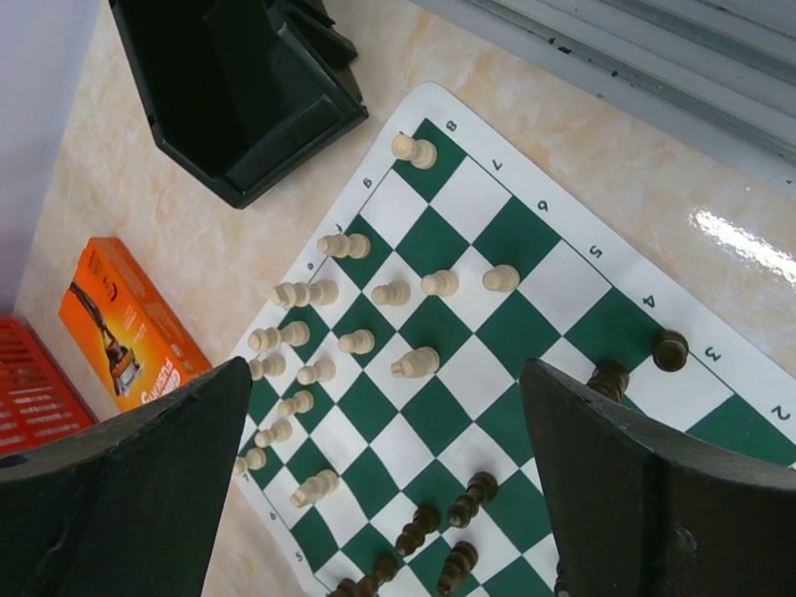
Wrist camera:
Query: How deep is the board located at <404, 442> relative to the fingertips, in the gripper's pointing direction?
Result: 5.4 centimeters
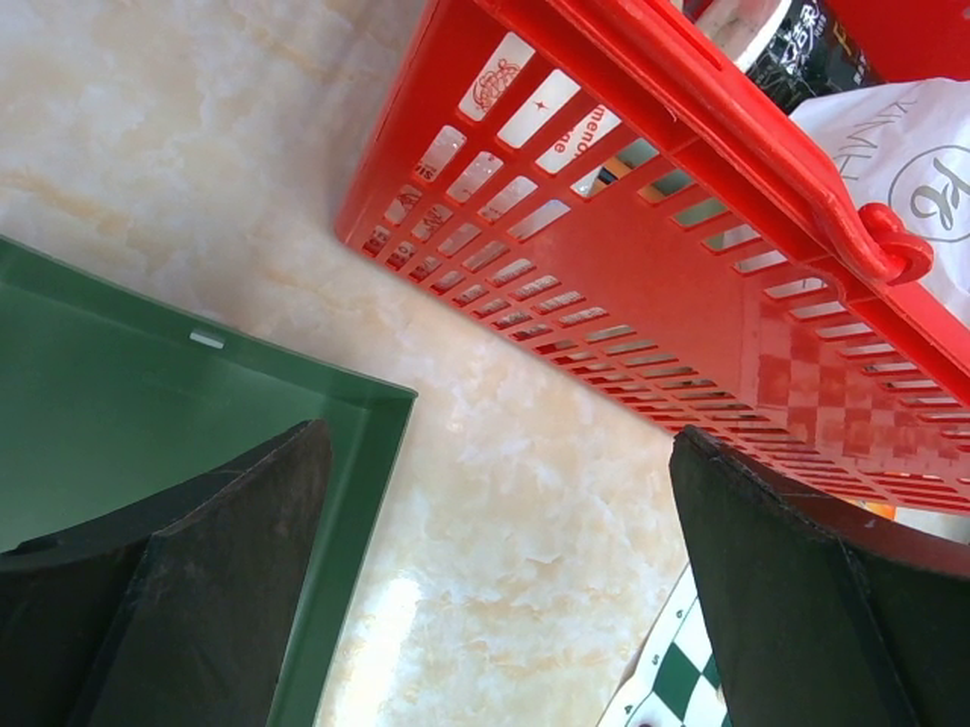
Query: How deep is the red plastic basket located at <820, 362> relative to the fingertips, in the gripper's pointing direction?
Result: 7.8 centimeters
